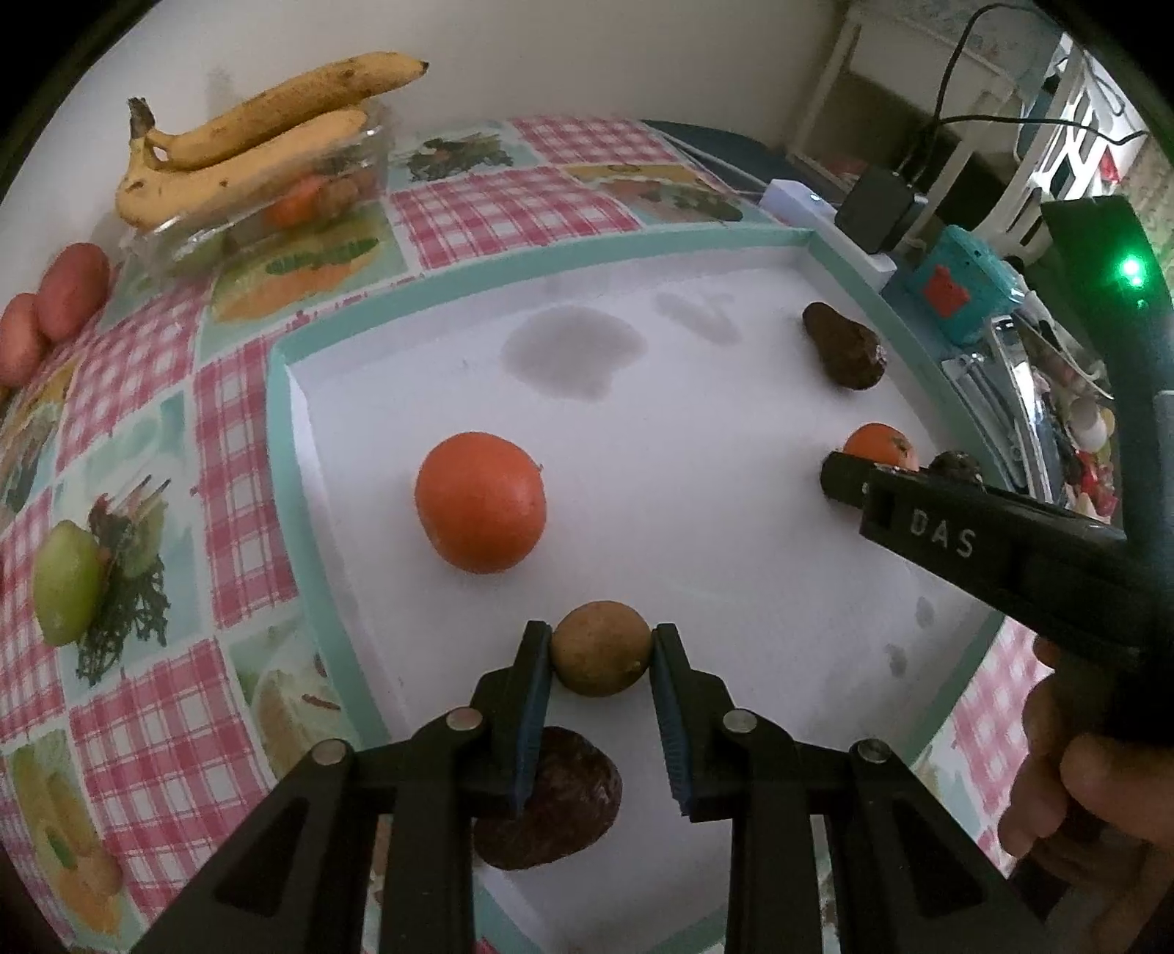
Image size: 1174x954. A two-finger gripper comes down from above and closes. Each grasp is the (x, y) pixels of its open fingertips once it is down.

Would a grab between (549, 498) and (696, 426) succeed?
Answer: No

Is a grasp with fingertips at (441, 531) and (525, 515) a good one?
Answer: No

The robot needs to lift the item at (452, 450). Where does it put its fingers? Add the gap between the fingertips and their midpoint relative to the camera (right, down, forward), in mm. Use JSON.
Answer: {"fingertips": [[391, 538], [575, 509]], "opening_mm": 57, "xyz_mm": [-33, 2, 133]}

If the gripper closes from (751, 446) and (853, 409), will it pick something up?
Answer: No

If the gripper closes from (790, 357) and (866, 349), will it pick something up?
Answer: Yes

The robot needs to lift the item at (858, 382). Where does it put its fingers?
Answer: [[798, 295], [878, 415]]

